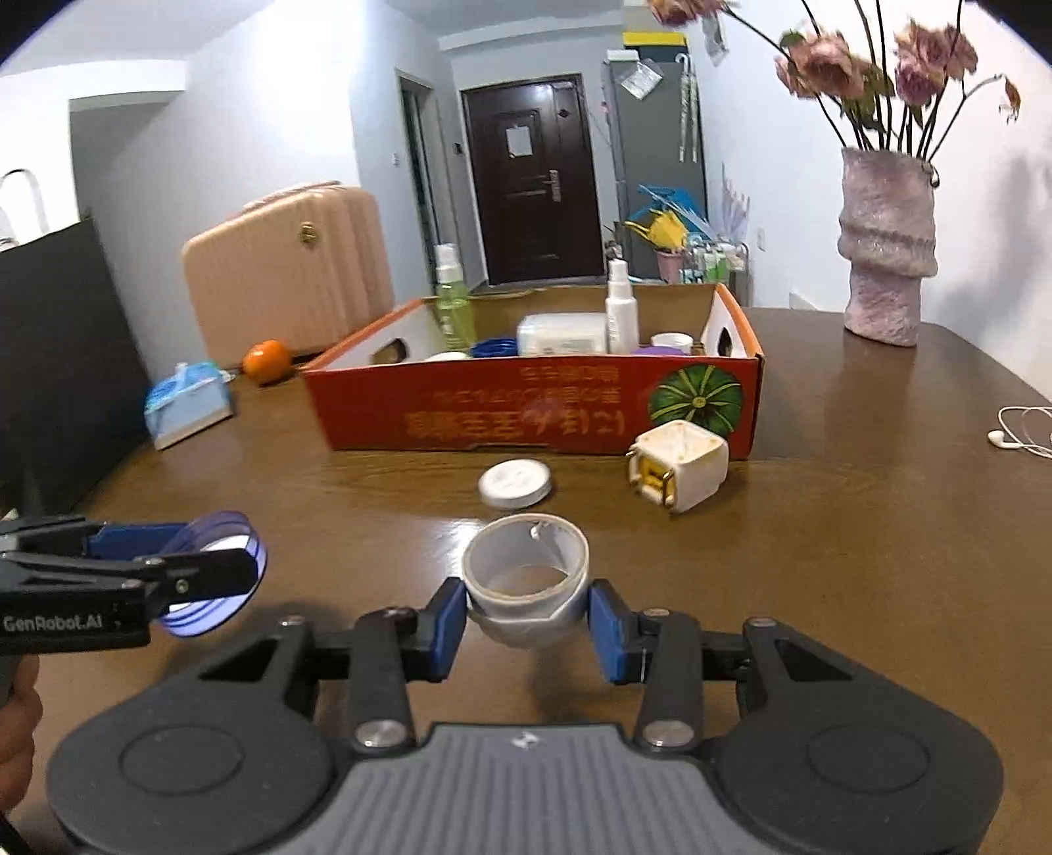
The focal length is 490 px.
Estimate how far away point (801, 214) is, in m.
1.130
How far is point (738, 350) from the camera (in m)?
0.305
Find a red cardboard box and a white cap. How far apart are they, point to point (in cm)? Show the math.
Red cardboard box: at (374, 393), depth ≈ 33.3 cm
White cap: at (513, 485), depth ≈ 28.6 cm
Difference across the image ≈ 11.9 cm
Depth difference = 33.3 - 28.6 = 4.7 cm
Straight-line distance = √(difference across the image² + depth difference²) = √(11.9² + 4.7²) = 12.8 cm
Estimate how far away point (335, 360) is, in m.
0.375
